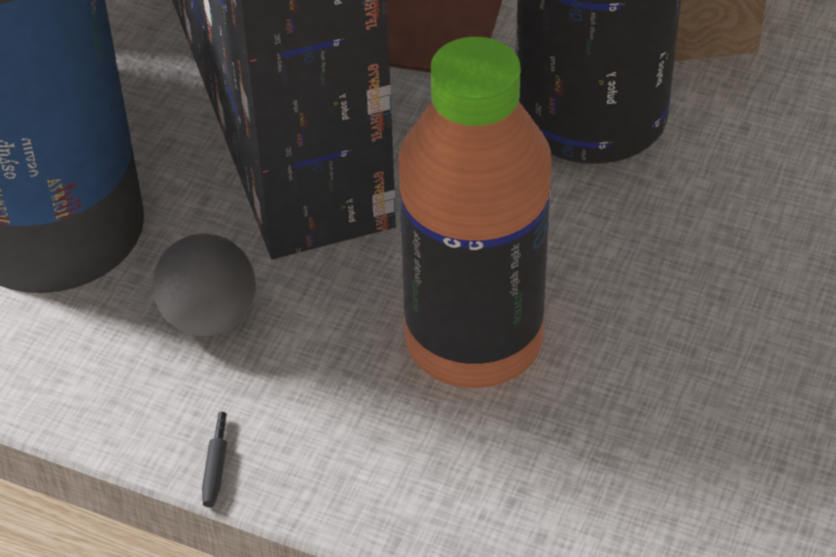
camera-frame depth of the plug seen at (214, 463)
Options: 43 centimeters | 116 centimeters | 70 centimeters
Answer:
70 centimeters
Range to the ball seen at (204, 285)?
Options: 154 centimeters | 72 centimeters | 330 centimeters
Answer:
72 centimeters
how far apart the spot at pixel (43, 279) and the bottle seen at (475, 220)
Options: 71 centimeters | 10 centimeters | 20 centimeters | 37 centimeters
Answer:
20 centimeters
